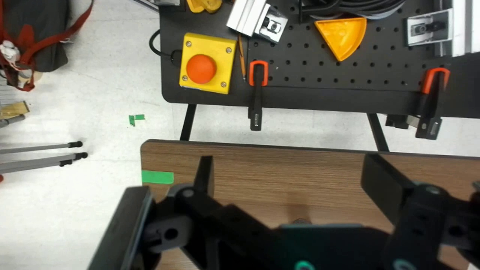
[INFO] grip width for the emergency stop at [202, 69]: 7.3 cm
